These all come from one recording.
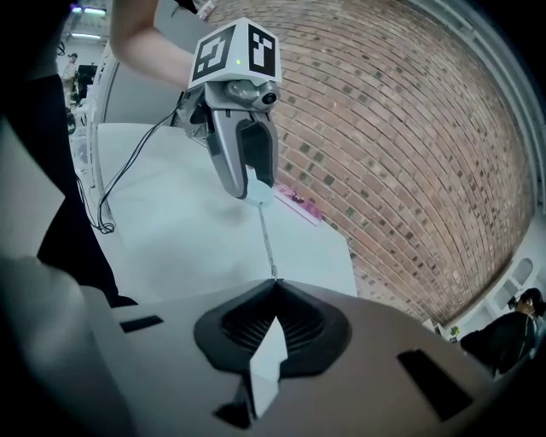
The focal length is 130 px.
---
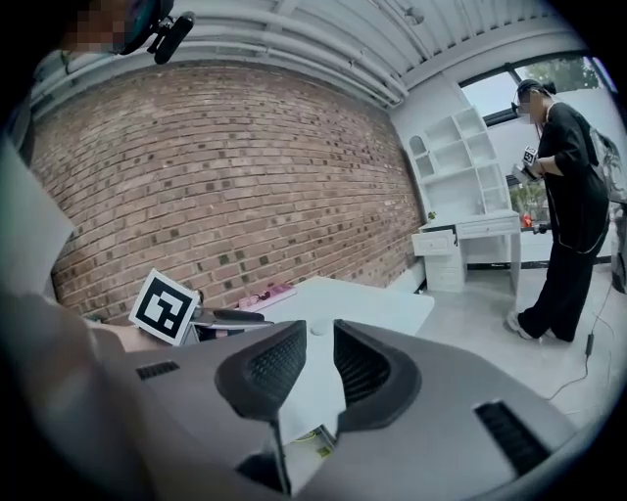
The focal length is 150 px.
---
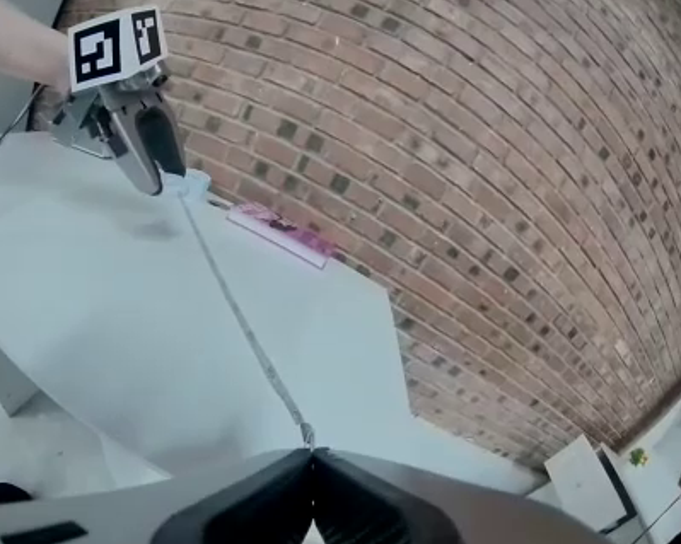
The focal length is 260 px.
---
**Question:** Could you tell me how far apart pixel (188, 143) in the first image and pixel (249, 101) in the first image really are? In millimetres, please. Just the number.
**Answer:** 591

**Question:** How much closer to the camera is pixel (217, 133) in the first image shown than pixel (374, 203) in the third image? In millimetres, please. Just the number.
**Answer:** 561

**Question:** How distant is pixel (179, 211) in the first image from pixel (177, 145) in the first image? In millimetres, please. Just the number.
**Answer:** 429

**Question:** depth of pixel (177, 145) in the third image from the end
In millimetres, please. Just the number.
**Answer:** 429

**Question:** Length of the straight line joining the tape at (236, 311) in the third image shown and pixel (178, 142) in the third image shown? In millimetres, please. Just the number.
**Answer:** 229

